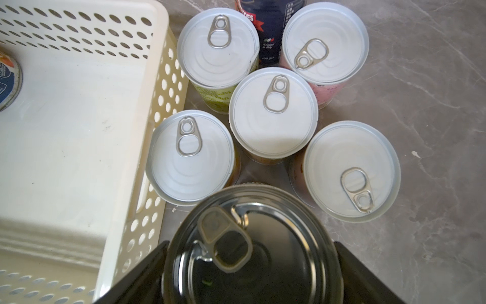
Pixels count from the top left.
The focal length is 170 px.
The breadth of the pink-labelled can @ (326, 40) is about 73 mm.
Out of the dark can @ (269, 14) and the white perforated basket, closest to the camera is the dark can.
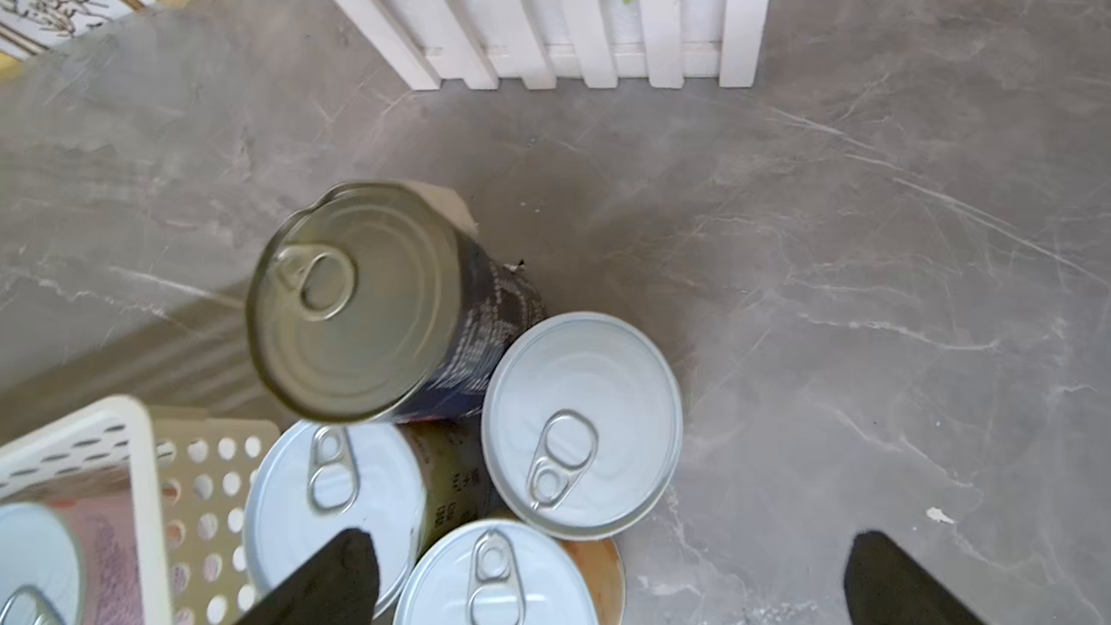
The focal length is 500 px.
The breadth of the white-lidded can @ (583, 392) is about 74 mm.
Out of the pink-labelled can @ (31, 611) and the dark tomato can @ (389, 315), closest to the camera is the dark tomato can.
